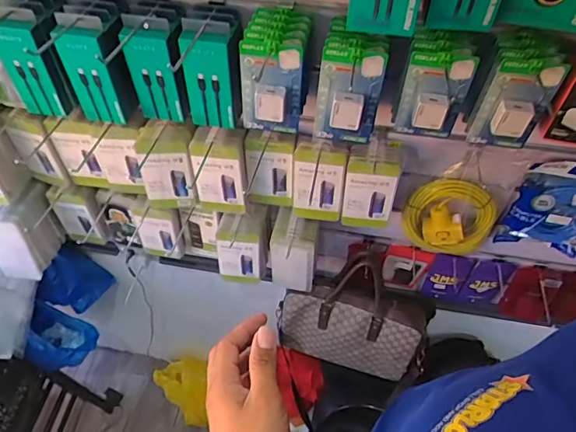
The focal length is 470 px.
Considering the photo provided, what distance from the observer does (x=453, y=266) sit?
1019 millimetres

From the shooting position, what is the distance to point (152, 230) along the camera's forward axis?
1.017 meters

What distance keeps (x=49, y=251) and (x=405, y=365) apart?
0.885 metres

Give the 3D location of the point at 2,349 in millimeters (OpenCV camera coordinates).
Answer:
(-774, 362, 1262)

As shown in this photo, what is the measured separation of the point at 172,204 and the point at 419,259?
54.3 cm

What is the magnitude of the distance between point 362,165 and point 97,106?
44.2cm

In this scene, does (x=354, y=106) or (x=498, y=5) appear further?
(x=354, y=106)

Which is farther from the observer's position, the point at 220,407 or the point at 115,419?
the point at 115,419

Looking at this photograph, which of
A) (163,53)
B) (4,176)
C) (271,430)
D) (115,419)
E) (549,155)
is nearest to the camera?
(271,430)

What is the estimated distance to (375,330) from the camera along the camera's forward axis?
110.8 centimetres

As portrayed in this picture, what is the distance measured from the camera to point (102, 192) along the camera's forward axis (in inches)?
39.08

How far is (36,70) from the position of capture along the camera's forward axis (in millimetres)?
696

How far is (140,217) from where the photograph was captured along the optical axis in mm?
1006

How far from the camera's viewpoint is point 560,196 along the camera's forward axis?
0.797 metres

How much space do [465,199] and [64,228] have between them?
875 millimetres

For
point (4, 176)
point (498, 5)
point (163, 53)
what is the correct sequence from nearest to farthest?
point (498, 5) → point (163, 53) → point (4, 176)

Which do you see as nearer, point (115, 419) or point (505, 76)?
point (505, 76)

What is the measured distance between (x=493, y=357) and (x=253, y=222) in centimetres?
82.2

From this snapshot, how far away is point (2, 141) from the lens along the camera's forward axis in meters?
0.873

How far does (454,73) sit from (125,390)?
67.72 inches

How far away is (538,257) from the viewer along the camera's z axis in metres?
0.967

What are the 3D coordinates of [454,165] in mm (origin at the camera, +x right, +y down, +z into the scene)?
(288, -87, 807)

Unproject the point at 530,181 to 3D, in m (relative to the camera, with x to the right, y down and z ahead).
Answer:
(0.424, -0.061, 0.815)
